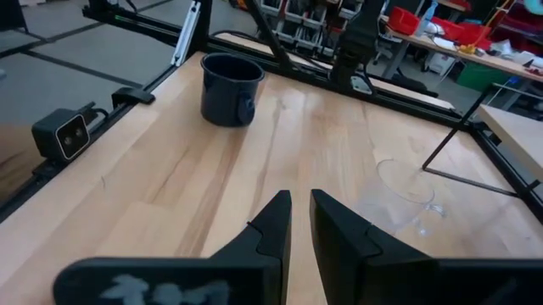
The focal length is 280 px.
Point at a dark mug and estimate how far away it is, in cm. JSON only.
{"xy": [229, 89], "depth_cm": 40.5}
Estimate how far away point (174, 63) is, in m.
0.576
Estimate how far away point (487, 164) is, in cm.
59.0
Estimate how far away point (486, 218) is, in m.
0.447
